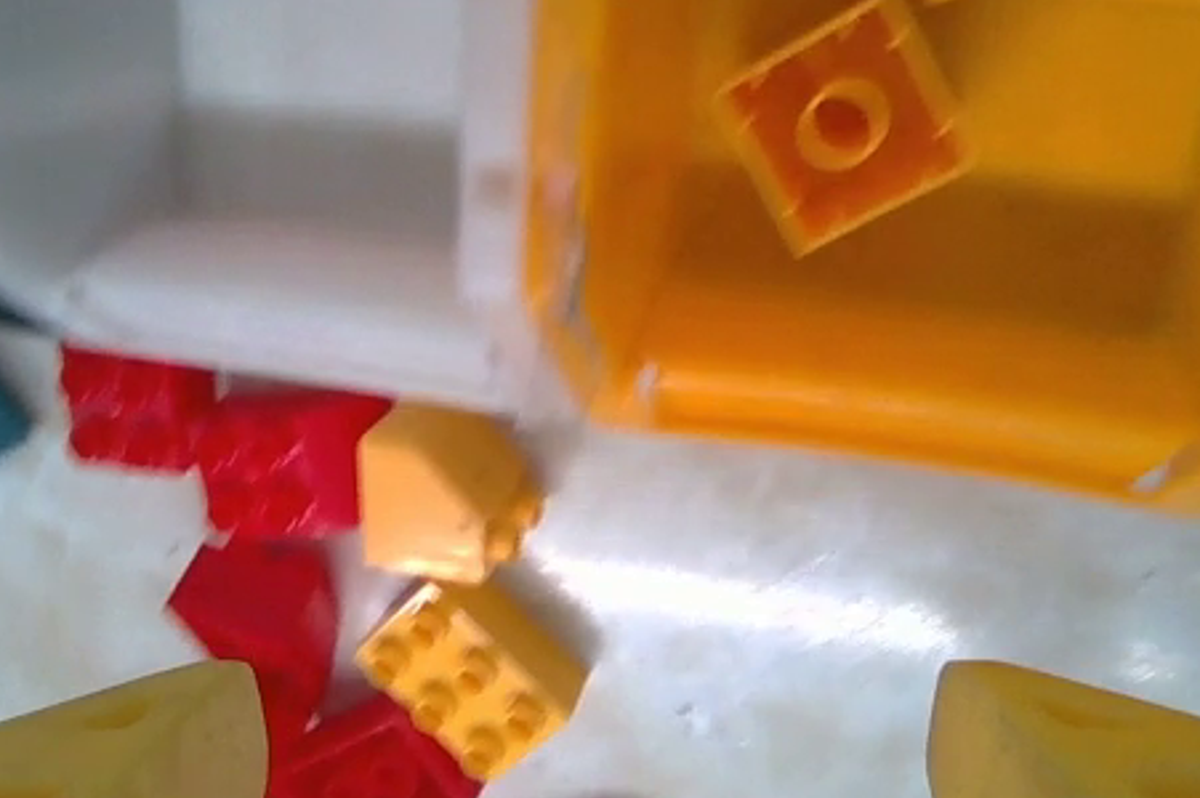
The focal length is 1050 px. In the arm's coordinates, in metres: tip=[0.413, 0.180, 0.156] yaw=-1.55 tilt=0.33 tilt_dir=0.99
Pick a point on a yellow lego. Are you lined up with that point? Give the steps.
Yellow lego: pixel (488, 684)
Where the gripper would land: (748, 371)
Error right in the image ≈ -0.061 m
Error up in the image ≈ -0.091 m
Image right, in the arm's axes = (cos(yaw), sin(yaw)) = (cos(-1.55), sin(-1.55)) = (0.021, -1.000)
Image up, in the arm's axes = (-sin(yaw), cos(yaw)) = (1.000, 0.021)
Move = error right · image right + error up · image up = -0.061 · (0.021, -1.000) + (-0.091) · (1.000, 0.021) = (-0.092, 0.059) m
Goal = tip + move = (0.413, 0.180) + (-0.092, 0.059) = (0.321, 0.239) m
Length of the move = √((-0.092)² + 0.059²) = 0.109 m
Lined up (within 0.02 m)? 0.109 ≥ 0.02, so no
